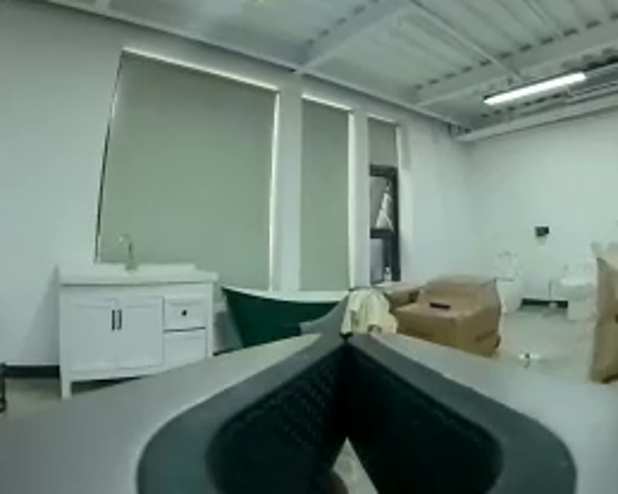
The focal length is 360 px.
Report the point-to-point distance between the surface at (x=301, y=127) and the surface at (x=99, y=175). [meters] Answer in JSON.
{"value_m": 2.0}
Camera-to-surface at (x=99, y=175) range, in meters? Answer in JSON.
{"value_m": 2.6}
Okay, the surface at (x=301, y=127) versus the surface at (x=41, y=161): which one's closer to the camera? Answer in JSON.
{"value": "surface at (x=41, y=161)"}
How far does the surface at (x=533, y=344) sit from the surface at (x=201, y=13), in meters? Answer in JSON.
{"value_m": 4.2}
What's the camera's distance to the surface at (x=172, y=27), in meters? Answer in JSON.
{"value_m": 2.5}
